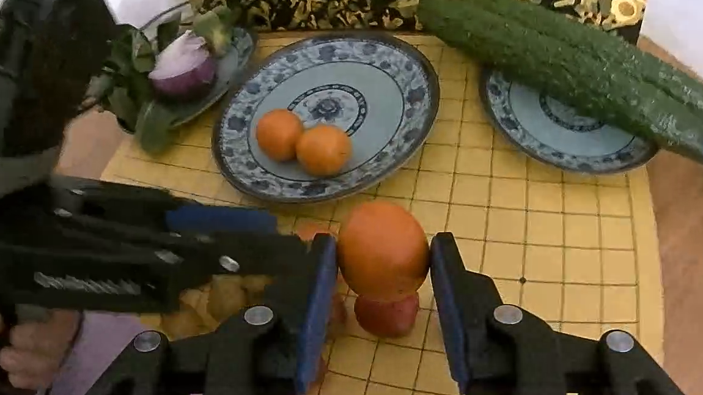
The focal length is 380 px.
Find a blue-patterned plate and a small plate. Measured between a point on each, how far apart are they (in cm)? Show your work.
Blue-patterned plate: pixel (370, 85), depth ≈ 29.6 cm
Small plate: pixel (543, 126), depth ≈ 24.5 cm
Offset in the image plane ≈ 12.6 cm
Depth offset = 29.6 − 24.5 = 5.1 cm
Distance = √(offset in the image plane² + depth offset²) = √(12.6² + 5.1²) = 13.6 cm
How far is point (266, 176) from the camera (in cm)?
25.2
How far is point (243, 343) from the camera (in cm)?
6.6
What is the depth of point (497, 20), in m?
0.248
